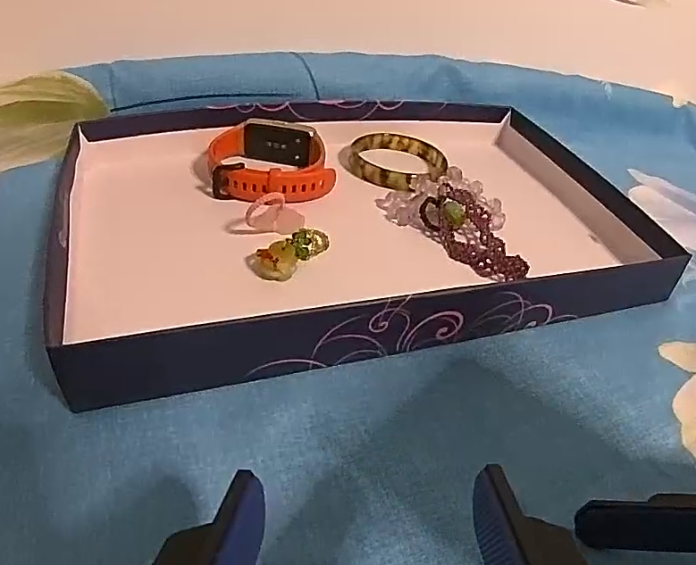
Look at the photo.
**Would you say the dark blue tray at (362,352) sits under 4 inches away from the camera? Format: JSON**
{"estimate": false}

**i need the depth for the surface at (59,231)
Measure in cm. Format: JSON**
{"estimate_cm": 21}

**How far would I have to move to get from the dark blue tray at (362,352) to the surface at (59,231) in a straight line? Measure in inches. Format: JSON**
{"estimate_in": 5}

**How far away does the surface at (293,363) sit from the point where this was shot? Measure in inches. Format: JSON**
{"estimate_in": 8}

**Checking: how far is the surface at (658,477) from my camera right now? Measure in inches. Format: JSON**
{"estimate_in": 7}

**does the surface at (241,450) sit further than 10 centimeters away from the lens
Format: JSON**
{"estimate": true}

